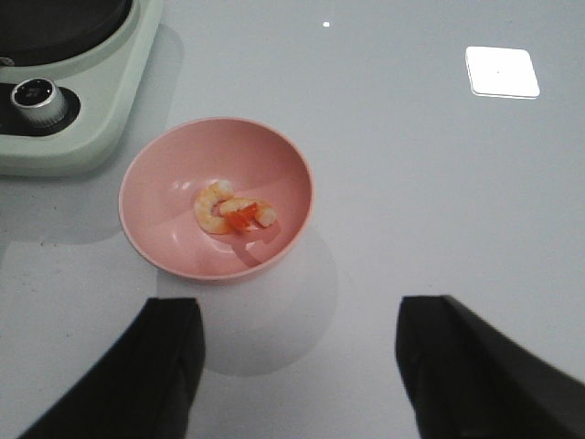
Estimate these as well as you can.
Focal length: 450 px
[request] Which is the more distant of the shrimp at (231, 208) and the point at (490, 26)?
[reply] the point at (490, 26)
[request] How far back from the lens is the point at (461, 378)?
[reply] about 8.3 centimeters
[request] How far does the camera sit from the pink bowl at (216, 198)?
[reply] about 35.5 centimeters
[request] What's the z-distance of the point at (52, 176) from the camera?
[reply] about 35.4 centimeters
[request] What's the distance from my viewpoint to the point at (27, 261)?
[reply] about 34.6 centimeters
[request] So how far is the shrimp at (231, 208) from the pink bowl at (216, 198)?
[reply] about 1.9 centimeters
